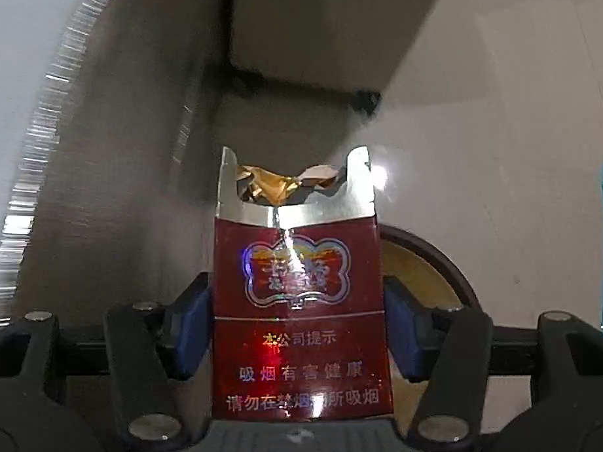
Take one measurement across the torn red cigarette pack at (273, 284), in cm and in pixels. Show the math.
Actual span: about 4.8 cm
Endpoints: (211, 285), (382, 284)
Span in pixels = sqrt((382 - 211)^2 + (285 - 284)^2) = 171 px
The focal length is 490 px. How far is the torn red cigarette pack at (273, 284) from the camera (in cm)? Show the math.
Distance = focal length * actual span / span in pixels = 490 * 4.8 / 171 = 13.8 cm
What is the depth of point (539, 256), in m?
1.01
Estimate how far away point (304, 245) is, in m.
0.14
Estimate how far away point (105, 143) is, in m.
0.26
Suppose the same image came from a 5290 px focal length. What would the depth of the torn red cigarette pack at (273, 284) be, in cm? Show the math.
Distance = focal length * actual span / span in pixels = 5290 * 4.8 / 171 = 148.5 cm
